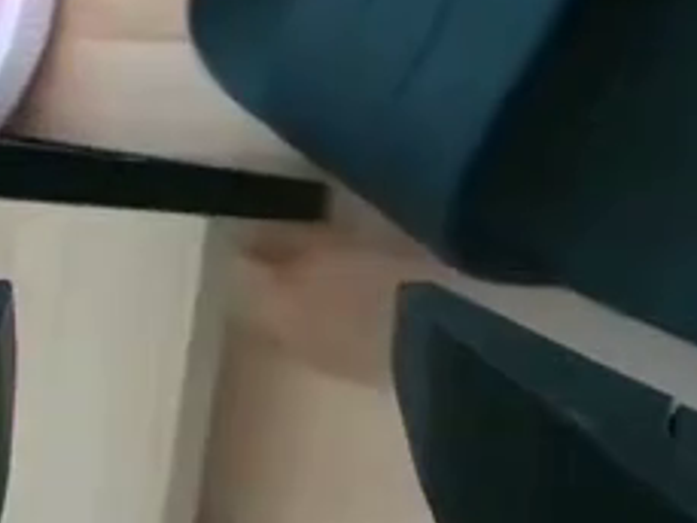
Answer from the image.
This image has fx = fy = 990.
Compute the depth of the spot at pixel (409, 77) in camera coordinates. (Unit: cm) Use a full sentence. Relative to the camera, the spot at pixel (409, 77) sits at a depth of 18.9cm.
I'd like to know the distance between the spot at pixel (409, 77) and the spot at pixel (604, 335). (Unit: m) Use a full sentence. Measured in 3D, the distance from the spot at pixel (409, 77) to the spot at pixel (604, 335) is 0.079m.
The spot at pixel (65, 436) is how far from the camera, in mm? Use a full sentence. The distance from the camera to the spot at pixel (65, 436) is 254mm.
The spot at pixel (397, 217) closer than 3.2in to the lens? no
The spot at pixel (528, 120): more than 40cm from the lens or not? no
